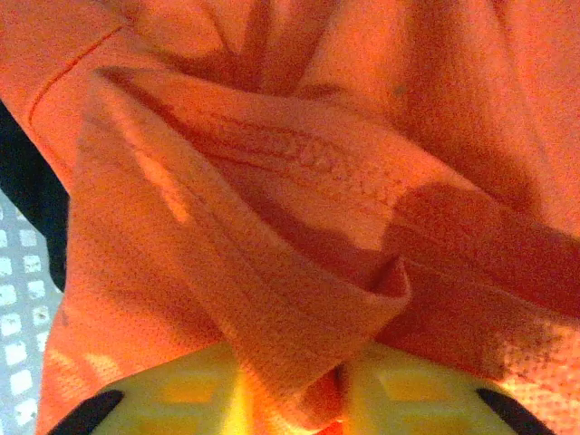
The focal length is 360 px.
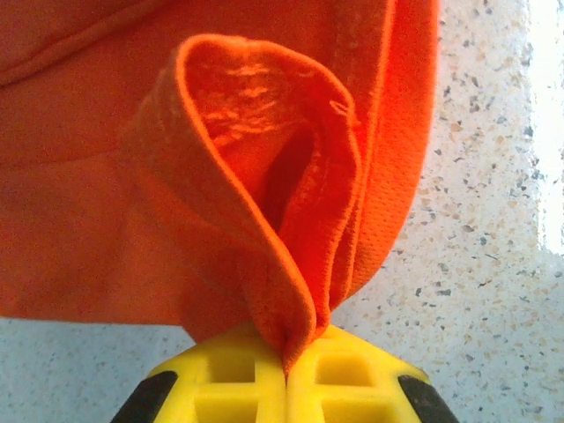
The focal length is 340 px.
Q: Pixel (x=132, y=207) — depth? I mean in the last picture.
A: roughly 17.0 cm
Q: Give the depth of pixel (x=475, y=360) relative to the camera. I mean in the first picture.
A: roughly 6.9 cm
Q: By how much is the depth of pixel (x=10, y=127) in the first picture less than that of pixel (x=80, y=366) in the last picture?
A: 10.3 cm
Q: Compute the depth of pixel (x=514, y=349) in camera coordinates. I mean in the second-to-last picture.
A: roughly 6.6 cm
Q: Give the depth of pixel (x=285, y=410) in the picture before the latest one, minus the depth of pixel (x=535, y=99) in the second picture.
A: -5.1 cm
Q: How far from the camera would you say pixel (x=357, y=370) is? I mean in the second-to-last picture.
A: roughly 7.1 cm
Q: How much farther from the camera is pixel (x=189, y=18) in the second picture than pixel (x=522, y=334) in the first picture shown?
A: 7.7 cm
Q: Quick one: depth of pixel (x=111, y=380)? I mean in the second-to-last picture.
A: roughly 9.0 cm
